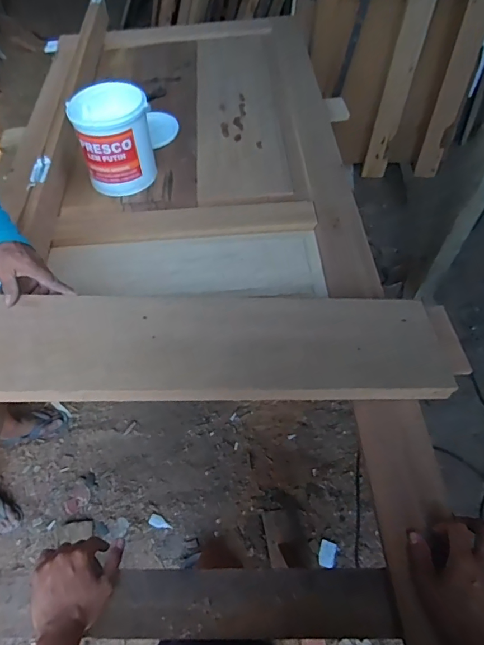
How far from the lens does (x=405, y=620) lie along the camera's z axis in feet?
1.844

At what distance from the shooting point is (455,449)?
1.595m

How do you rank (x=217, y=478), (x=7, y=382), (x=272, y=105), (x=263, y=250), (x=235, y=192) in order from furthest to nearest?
1. (x=217, y=478)
2. (x=272, y=105)
3. (x=235, y=192)
4. (x=263, y=250)
5. (x=7, y=382)

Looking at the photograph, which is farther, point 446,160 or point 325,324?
point 446,160

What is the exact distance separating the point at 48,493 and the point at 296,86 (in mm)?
1560

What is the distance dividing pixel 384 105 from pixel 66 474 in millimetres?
2423

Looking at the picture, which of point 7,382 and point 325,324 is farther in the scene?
point 325,324

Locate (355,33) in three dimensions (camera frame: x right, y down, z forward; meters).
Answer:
(0.538, -1.399, 2.259)

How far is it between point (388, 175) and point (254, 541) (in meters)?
2.165

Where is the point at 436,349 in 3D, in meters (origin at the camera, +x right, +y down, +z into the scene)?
(0.335, 0.050, 0.790)

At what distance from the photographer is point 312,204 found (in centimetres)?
106.7

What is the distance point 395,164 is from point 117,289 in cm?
223.5

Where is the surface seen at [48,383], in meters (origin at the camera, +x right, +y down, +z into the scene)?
(-0.295, 0.093, 0.633)

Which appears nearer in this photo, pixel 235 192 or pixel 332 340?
pixel 332 340

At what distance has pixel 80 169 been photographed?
114.9 centimetres

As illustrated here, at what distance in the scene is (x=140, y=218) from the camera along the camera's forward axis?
1074mm

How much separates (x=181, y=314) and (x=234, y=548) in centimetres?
95.1

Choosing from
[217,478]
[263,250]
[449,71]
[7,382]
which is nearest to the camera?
[7,382]

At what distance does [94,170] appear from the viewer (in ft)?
3.457

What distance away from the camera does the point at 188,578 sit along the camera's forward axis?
592 millimetres

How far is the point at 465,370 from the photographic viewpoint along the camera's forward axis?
77.6 cm

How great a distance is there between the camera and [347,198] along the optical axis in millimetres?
1051

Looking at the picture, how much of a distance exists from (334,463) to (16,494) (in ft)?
3.661
